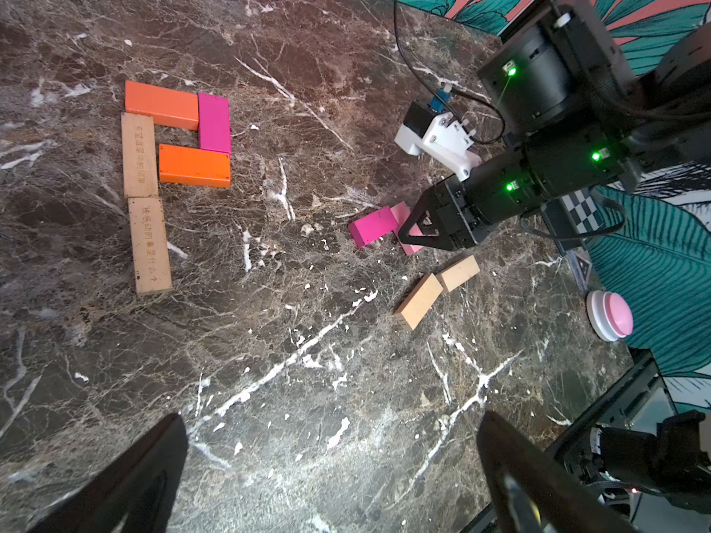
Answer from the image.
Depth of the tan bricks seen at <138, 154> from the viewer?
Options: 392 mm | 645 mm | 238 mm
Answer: 238 mm
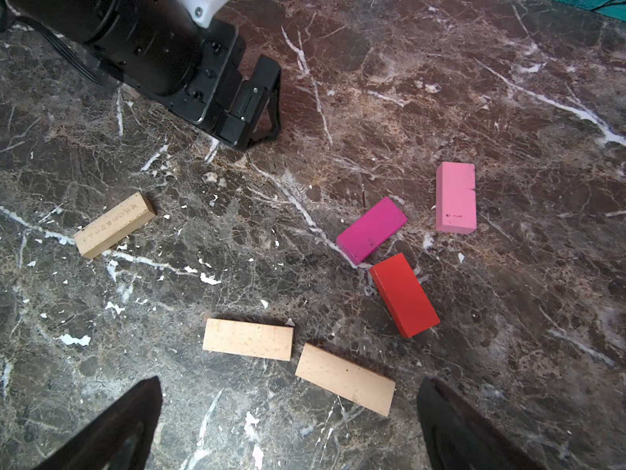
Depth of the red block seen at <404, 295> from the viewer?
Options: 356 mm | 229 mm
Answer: 229 mm
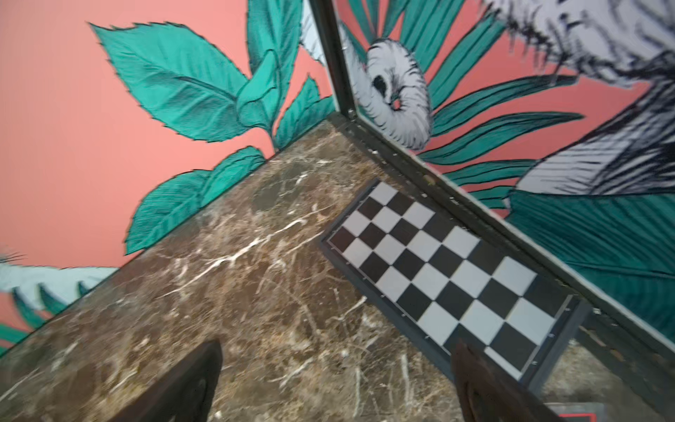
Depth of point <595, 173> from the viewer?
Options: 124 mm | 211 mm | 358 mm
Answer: 211 mm
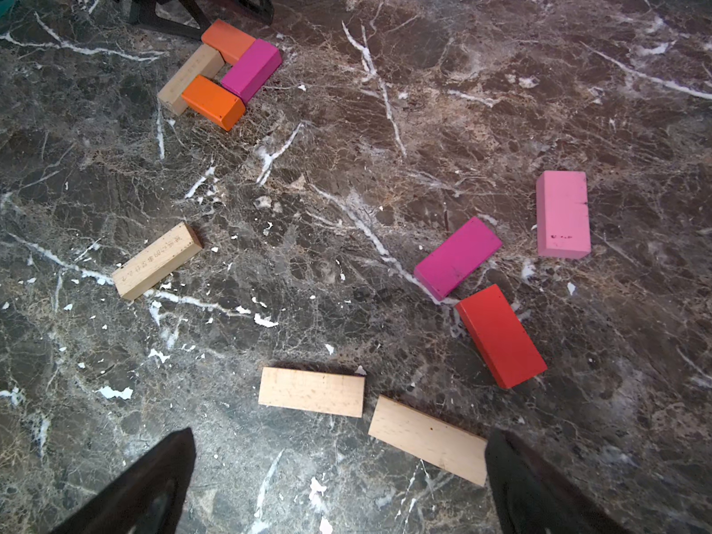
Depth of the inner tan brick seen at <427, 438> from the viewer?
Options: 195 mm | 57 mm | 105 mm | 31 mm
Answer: 195 mm
